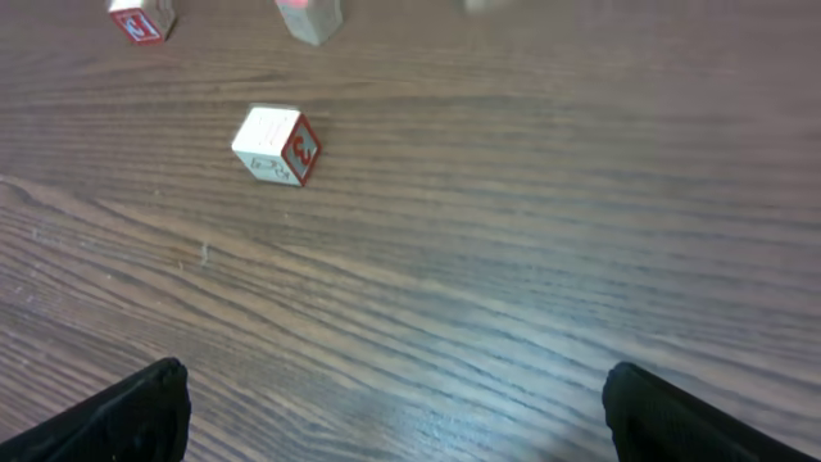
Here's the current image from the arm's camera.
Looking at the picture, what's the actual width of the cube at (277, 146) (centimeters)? around 4.2 centimeters
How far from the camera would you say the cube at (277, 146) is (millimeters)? around 211 millimeters
